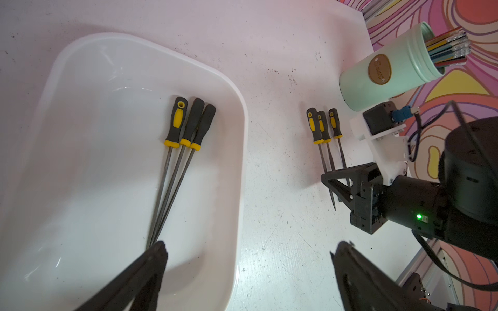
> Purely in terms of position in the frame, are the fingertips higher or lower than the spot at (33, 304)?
higher
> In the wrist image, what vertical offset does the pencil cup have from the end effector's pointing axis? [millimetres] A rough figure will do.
up 74 mm
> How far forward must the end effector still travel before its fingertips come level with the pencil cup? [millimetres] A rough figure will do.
305 mm
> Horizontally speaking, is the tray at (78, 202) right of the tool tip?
nope
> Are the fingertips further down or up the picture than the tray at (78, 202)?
down
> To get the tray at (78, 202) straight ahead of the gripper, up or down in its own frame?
down
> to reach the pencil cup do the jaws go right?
yep
